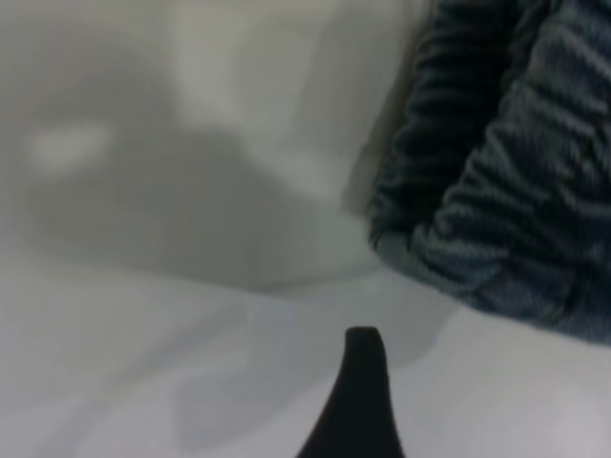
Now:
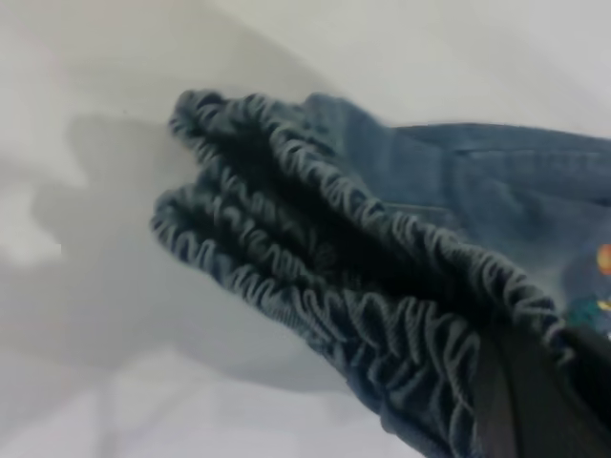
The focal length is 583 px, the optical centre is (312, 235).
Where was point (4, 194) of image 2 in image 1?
out of view
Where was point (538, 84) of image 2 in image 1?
out of view
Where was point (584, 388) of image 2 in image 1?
on the gripper
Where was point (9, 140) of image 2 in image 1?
out of view
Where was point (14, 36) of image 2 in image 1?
out of view
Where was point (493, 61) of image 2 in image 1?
out of view
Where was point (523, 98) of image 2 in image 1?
out of view
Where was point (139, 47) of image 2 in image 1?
out of view
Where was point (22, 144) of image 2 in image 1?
out of view
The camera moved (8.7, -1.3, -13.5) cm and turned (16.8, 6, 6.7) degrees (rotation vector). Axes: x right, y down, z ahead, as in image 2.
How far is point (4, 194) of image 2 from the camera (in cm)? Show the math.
Match in image 1: out of view, so can't triangulate
Estimated depth ≈ 21.7 cm
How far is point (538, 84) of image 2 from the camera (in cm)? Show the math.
Match in image 1: out of view, so can't triangulate
Estimated depth ≈ 33.4 cm
